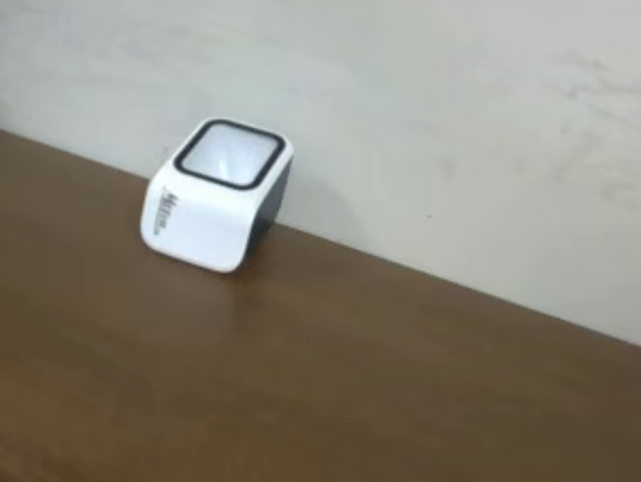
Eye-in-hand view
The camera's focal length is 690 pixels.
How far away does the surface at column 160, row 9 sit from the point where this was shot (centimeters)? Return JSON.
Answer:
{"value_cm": 64.1}
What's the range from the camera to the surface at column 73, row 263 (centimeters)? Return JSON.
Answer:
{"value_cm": 51.0}
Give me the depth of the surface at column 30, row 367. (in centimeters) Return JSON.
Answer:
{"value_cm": 38.8}
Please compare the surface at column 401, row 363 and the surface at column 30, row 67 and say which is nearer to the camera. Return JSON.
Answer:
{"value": "surface at column 401, row 363"}
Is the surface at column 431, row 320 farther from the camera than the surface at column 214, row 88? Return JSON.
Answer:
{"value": false}
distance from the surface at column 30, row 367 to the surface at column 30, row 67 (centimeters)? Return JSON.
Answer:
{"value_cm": 42.3}
